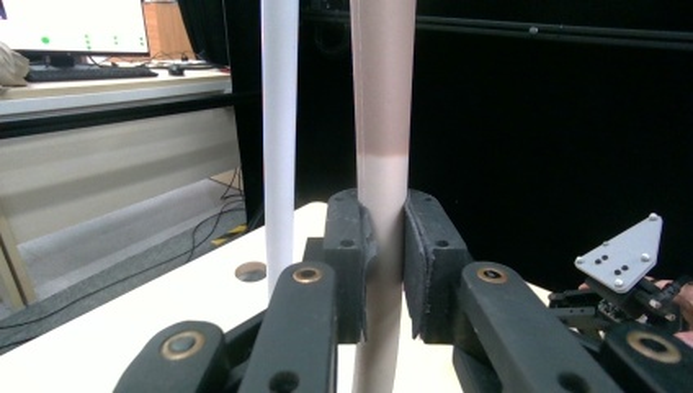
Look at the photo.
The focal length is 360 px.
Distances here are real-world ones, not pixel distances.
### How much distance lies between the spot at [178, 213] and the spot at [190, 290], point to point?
167 cm

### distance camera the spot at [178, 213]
198 cm

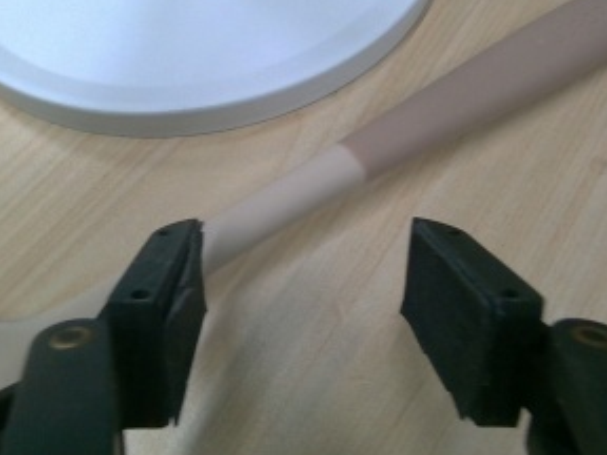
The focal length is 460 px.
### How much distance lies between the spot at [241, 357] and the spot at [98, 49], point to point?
11 cm

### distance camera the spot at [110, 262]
13 cm

